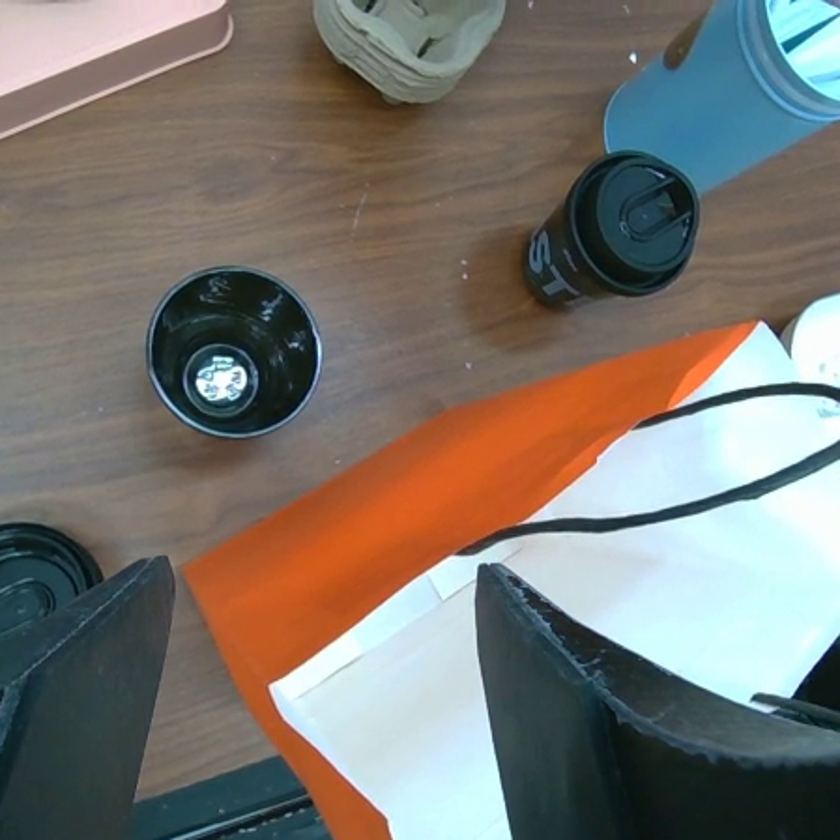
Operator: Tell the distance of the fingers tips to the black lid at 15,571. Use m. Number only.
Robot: 0.314
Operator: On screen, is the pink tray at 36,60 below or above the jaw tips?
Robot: Above.
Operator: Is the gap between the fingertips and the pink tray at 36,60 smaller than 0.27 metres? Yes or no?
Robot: No.
